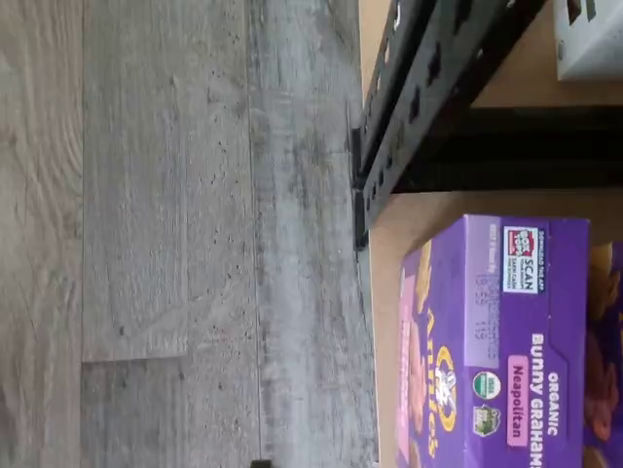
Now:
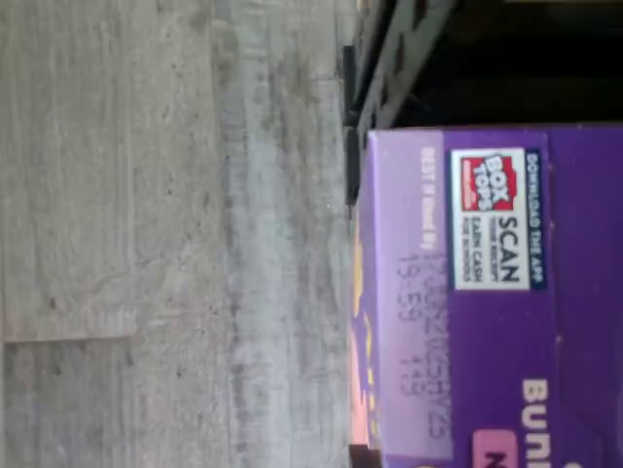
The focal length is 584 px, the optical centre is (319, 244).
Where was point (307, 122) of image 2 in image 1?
[322, 186]
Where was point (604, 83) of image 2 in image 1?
[541, 162]
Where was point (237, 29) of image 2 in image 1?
[268, 115]
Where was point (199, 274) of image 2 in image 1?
[236, 306]
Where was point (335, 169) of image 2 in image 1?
[345, 223]
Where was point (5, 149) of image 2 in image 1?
[87, 208]
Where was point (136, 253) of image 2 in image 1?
[188, 289]
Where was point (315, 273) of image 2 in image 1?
[330, 306]
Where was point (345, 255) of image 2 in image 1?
[353, 292]
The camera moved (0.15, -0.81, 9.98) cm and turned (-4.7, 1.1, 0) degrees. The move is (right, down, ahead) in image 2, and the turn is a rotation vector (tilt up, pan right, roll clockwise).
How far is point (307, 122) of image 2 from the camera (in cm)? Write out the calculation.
Match in image 1: (322, 186)
Lens distortion: small
With the camera's turn undone = (322, 186) rotated by (4.7, -1.1, 0) degrees = (311, 137)
Disparity in y = 137 - 122 = 15 px
Pixels from centre = 137 - 244 = -107 px
Depth = (focal length * move down - pixels from centre * move ahead) / disparity = (584 * (-0.81) - (-107) * 9.98) / 15 = (-473.04 - (-1067.86)) / 15 = 594.82 / 15 = 39.7 cm
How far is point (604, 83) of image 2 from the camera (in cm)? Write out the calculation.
Match in image 1: (541, 162)
Lens distortion: small
With the camera's turn undone = (541, 162) rotated by (4.7, -1.1, 0) degrees = (531, 113)
Disparity in x = 531 - 604 = -73 px
Pixels from centre = 531 - 319 = 212 px
Depth = (focal length * move right - pixels from centre * move ahead) / disparity = (584 * 0.15 - 212 * 9.98) / (-73) = (87.6 - 2115.76) / (-73) = -2028.16 / (-73) = 27.8 cm
